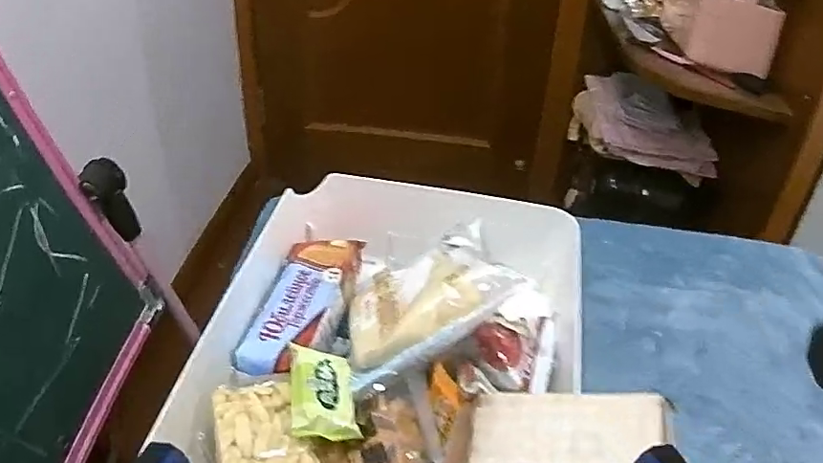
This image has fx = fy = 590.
I'd like to know the width of the green packet at (320, 380). In millimeters, please. Leave out the unit. -> 38
How far away does the green packet at (320, 380) sit from the point where this was shot? In millimeters, please. Leave out the unit. -> 374
